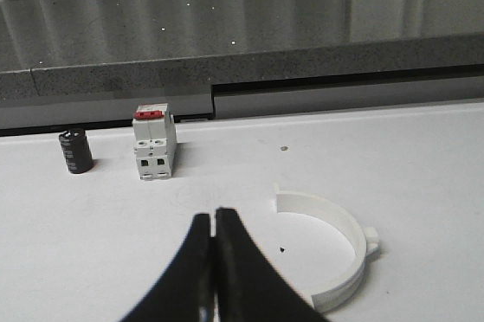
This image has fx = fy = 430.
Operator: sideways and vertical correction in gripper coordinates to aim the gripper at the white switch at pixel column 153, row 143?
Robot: Shift 6.8cm left and 10.7cm down.
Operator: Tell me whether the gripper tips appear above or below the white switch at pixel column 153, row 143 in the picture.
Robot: The gripper tips appear below the white switch at pixel column 153, row 143 in the picture.
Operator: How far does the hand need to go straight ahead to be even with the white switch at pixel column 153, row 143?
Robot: 32.8cm forward.
